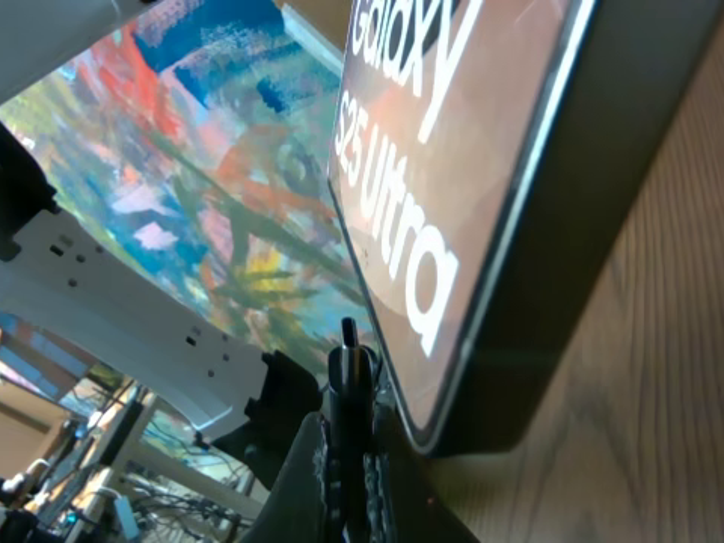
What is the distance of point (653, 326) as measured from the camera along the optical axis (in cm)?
33.8

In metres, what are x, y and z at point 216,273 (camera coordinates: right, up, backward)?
(-0.407, -0.006, -1.346)

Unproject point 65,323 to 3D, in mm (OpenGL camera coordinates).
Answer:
(-186, -33, -296)

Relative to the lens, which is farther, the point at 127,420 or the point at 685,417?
the point at 127,420

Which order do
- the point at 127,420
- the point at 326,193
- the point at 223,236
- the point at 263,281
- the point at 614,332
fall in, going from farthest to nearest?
the point at 127,420 > the point at 263,281 > the point at 223,236 > the point at 326,193 > the point at 614,332

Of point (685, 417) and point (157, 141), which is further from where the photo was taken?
point (157, 141)

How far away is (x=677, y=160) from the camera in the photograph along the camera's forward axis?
406 millimetres

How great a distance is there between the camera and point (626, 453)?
0.994 ft

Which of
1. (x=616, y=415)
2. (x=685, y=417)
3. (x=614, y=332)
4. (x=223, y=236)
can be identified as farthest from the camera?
(x=223, y=236)

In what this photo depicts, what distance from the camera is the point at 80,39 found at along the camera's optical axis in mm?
212

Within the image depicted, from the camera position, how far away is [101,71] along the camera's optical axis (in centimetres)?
92.0

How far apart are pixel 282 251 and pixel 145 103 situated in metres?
0.441

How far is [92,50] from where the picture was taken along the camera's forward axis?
2.923ft

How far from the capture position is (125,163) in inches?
43.32

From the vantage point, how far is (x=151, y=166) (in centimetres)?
108.4

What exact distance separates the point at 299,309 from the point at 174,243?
38.5cm

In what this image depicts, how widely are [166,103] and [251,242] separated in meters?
0.380

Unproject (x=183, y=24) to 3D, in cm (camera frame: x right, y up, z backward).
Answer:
(-30.0, 41.3, -79.7)

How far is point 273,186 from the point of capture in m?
1.024

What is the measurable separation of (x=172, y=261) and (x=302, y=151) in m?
0.632

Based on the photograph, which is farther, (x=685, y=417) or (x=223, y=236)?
(x=223, y=236)

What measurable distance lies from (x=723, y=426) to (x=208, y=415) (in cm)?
31.3

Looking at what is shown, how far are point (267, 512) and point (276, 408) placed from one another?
12.47 inches
